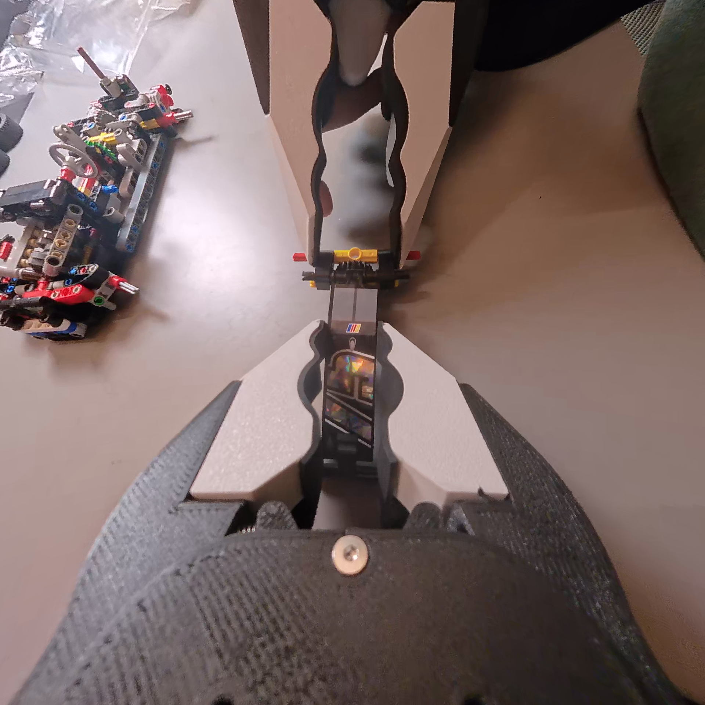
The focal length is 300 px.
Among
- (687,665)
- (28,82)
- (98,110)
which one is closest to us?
(687,665)

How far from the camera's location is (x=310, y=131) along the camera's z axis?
0.416ft

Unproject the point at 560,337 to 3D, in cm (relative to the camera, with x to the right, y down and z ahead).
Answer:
(10.2, -0.7, 14.5)

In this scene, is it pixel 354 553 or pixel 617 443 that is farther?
pixel 617 443

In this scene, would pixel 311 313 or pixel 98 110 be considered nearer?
pixel 311 313

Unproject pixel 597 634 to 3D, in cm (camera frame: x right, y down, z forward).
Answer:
(3.6, 4.1, 4.3)

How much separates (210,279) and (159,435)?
10.3 centimetres

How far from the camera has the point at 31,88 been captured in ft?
1.108

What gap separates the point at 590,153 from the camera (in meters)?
0.175

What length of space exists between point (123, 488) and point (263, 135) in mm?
268

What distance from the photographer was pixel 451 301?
16.2cm

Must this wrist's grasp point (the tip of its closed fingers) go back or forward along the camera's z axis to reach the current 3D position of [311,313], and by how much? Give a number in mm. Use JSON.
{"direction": "forward", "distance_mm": 25}

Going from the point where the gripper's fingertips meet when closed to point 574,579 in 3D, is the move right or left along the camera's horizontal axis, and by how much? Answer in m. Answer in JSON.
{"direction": "right", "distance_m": 0.038}

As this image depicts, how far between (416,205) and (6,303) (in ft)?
0.811

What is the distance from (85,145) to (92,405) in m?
0.194

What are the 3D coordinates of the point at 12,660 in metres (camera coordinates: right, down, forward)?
(-0.166, 0.150, 0.144)

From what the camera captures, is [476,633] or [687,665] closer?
[476,633]

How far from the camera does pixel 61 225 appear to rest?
7.52 inches

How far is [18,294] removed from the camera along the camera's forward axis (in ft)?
0.649

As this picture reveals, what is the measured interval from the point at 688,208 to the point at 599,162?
52 mm

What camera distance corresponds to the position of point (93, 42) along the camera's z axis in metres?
0.316

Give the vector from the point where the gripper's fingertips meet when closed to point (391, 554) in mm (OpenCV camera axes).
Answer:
(7, 49, -102)

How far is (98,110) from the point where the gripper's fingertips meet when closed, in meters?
0.301

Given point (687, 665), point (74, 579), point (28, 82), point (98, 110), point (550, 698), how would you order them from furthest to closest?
point (28, 82)
point (98, 110)
point (74, 579)
point (687, 665)
point (550, 698)

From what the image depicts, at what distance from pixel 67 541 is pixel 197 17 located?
1.646 ft

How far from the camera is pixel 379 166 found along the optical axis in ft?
0.673

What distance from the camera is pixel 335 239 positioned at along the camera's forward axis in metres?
0.192
